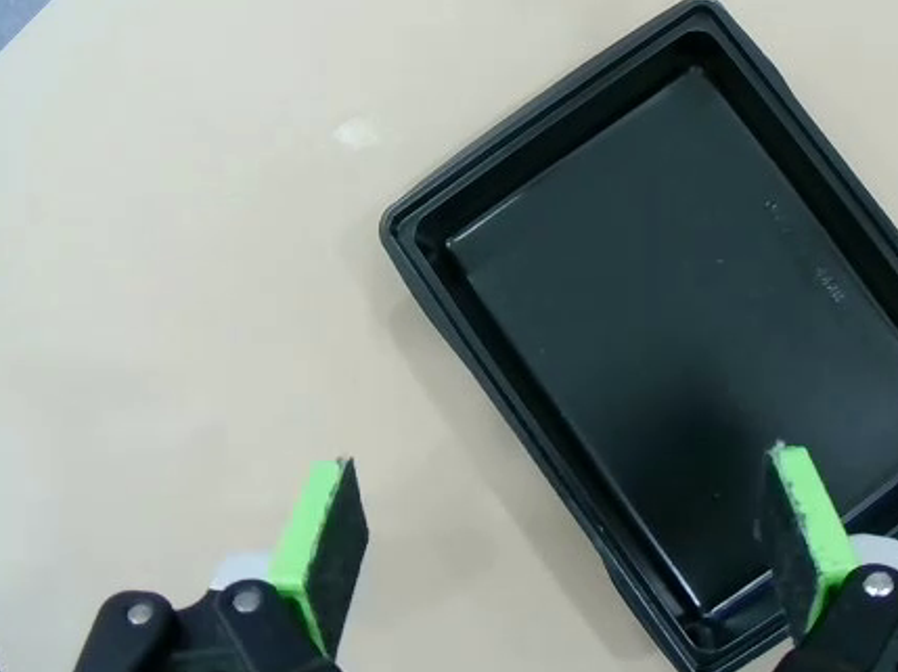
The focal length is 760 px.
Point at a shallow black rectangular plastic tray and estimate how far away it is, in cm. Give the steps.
Location: (666, 277)
Edge pixels: (534, 458), (878, 209)
Size in the image = sqrt((878 - 534)**2 + (458 - 209)**2) = 425 px
Real size ~ 13.4 cm
Depth = focal length * real size / size in the image = 760 * 13.4 / 425 = 24.0 cm
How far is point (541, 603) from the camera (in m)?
0.247
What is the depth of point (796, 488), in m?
0.119
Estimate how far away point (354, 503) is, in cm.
13.0
